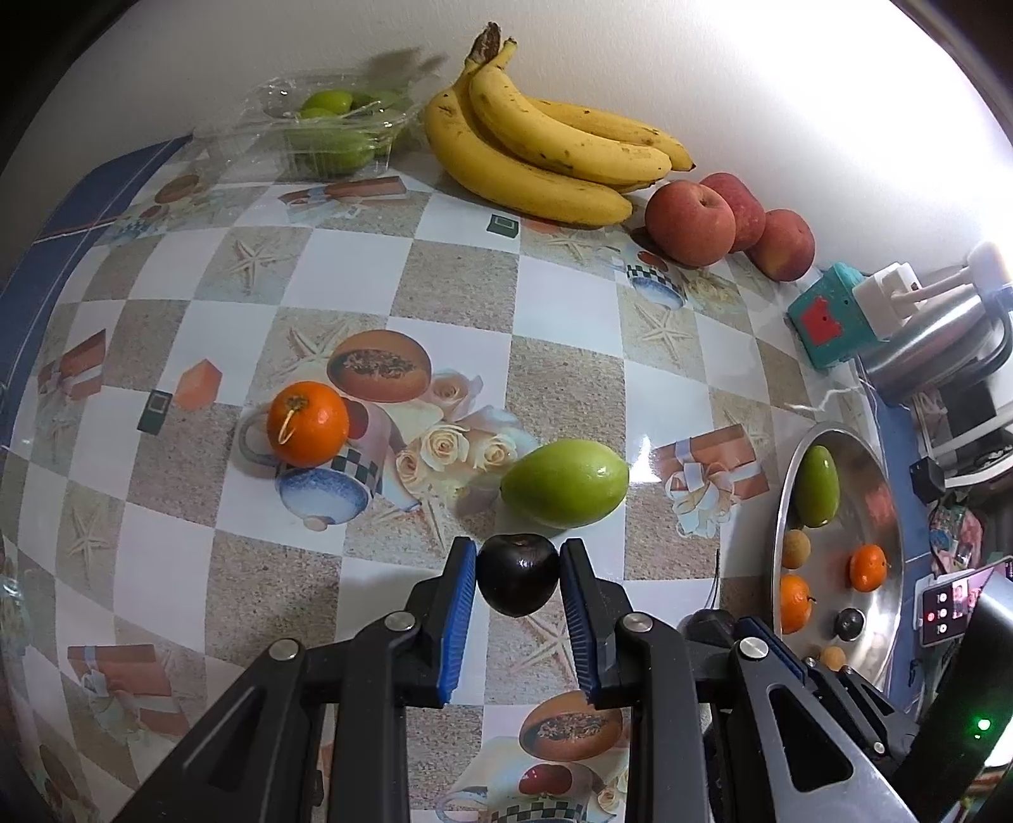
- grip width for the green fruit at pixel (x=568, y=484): 3.7 cm
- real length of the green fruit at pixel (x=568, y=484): 5.4 cm
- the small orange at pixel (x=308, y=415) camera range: 13.9 cm
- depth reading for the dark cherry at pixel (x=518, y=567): 12.0 cm
